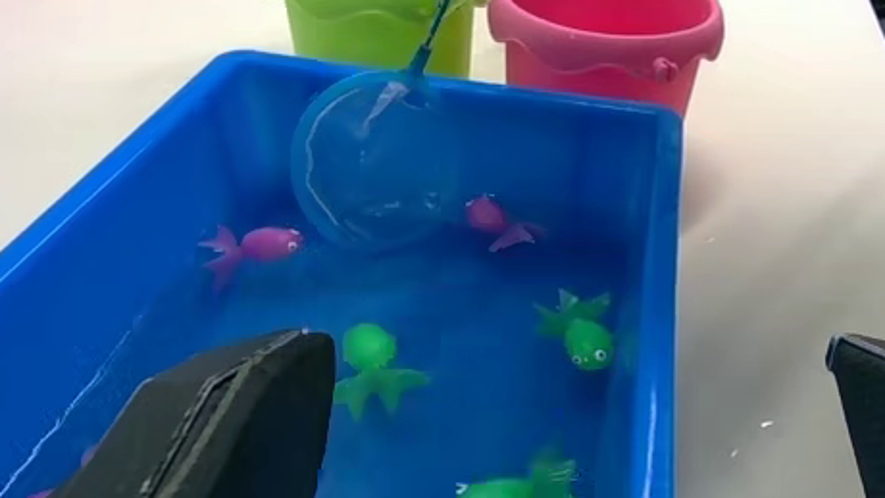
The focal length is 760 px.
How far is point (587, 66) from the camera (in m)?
0.359
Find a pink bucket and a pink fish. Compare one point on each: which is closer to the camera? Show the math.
Pink bucket: pixel (608, 50), depth: about 35.6 cm
Pink fish: pixel (270, 243), depth: about 31.7 cm
Compare the depths: 31.7 < 35.6
Answer: pink fish
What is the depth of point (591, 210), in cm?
34.0
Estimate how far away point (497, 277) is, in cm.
32.8
